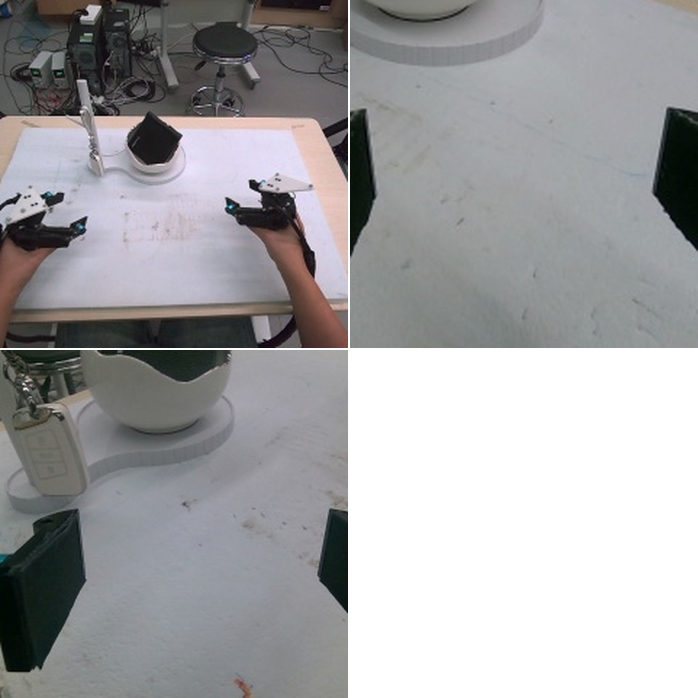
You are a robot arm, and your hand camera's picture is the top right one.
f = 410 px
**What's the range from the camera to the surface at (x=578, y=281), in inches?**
roughly 7.1 inches

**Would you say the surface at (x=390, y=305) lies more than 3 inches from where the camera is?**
yes

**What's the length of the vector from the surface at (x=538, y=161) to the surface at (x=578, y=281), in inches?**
roughly 2.7 inches

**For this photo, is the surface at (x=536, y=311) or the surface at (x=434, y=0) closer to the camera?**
the surface at (x=536, y=311)

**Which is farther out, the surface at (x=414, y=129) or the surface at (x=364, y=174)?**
the surface at (x=414, y=129)

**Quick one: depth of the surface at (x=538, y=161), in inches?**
roughly 8.8 inches

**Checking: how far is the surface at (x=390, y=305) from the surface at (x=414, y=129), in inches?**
roughly 4.0 inches

